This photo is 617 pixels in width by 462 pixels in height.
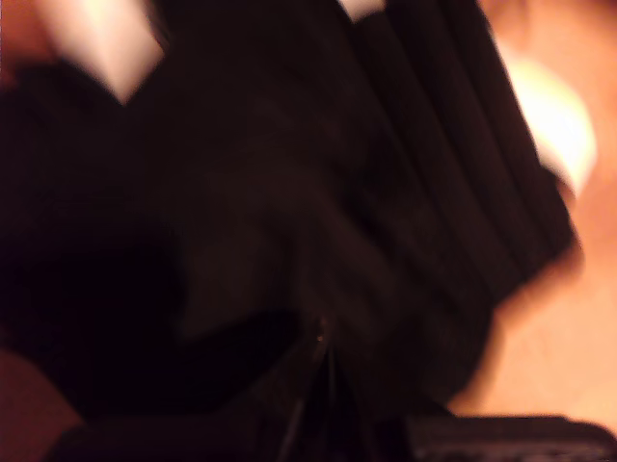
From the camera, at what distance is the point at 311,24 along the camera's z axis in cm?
20.0

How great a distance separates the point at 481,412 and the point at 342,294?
0.327 feet

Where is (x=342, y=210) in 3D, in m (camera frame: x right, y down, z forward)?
(0.011, -0.014, 0.205)

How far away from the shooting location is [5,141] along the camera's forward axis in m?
0.186

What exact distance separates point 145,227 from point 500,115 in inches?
6.91

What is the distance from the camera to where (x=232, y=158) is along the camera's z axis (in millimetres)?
197

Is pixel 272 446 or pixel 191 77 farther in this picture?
pixel 191 77

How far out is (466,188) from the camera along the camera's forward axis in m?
0.213

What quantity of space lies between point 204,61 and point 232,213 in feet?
0.227

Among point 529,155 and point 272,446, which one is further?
point 529,155

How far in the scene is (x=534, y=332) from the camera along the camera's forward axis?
8.95 inches

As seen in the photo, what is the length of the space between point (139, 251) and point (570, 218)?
0.210 meters

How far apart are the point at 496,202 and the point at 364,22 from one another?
4.23 inches

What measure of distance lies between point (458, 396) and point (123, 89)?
216 mm

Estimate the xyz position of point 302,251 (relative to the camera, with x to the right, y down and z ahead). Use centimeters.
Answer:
(-0.8, 0.6, 20.3)

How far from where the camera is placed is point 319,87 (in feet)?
0.661

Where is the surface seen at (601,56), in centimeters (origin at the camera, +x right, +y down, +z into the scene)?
(14.2, -9.3, 22.0)

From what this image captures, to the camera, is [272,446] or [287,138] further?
[287,138]

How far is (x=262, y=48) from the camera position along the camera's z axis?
0.199m

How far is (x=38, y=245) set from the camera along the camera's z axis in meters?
0.190

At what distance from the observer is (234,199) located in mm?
198
